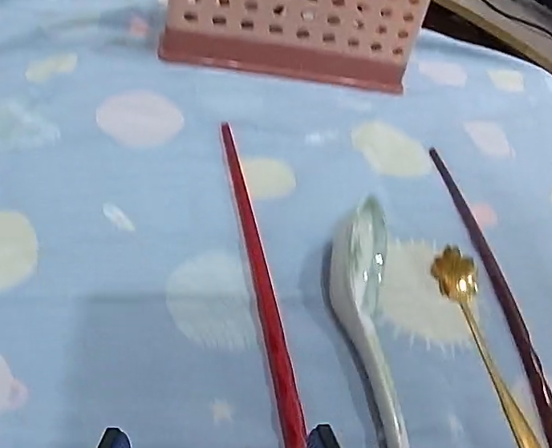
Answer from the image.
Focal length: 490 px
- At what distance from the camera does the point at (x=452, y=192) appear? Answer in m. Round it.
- approximately 0.29m
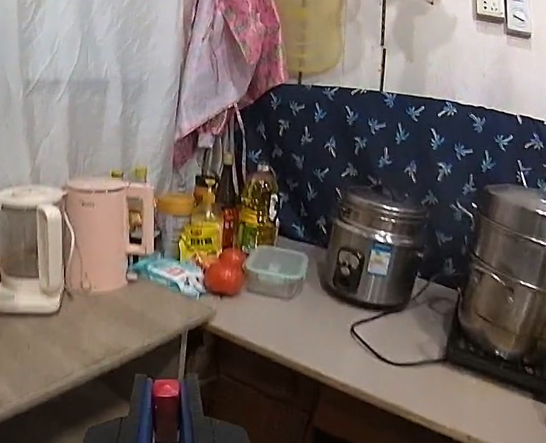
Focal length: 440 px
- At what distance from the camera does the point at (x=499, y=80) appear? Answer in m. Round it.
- approximately 1.15m
